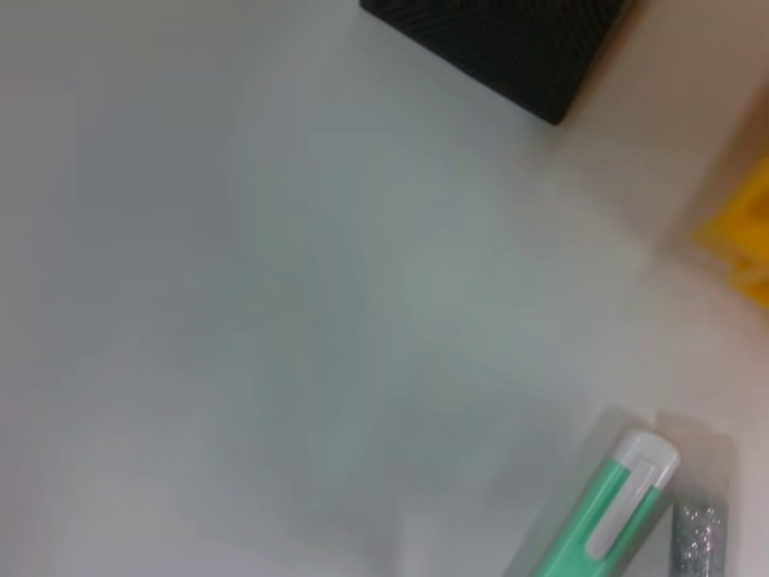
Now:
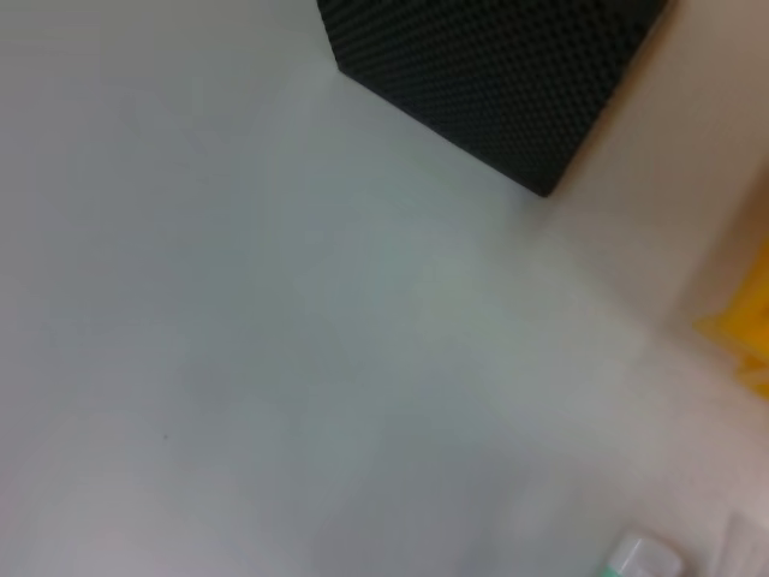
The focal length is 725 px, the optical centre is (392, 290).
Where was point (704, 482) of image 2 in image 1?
[700, 383]
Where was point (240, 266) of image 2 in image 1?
[273, 194]
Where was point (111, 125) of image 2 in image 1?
[149, 64]
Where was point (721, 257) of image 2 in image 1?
[719, 178]
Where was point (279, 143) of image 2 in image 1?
[306, 78]
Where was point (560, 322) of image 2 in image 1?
[569, 241]
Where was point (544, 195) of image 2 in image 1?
[555, 122]
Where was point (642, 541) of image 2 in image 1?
[642, 435]
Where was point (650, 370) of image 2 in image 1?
[652, 283]
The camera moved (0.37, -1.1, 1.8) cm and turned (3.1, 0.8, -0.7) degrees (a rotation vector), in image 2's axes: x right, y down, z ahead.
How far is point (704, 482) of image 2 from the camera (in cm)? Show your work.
Match in image 1: (700, 383)
Lens distortion: small
With the camera's turn undone = (700, 383) rotated by (-3.1, -0.8, 0.7) degrees = (689, 426)
Disparity in y = 426 − 482 = -56 px
Pixels from centre = 426 − 290 = 136 px
Depth = (focal length × move down − pixels from centre × move ahead) / disparity = (725 × (-1.1) − 136 × 1.8) / (-56) = (-797.5 − 244.8) / (-56) = -1042.3 / (-56) = 18.6 cm
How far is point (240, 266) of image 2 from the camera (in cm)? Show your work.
Match in image 1: (273, 194)
Lens distortion: small
With the camera's turn undone = (273, 194) rotated by (-3.1, -0.8, 0.7) degrees = (264, 232)
Disparity in y = 232 − 266 = -34 px
Pixels from centre = 232 − 290 = -58 px
Depth = (focal length × move down − pixels from centre × move ahead) / disparity = (725 × (-1.1) − (-58) × 1.8) / (-34) = (-797.5 − (-104.4)) / (-34) = -693.1 / (-34) = 20.4 cm
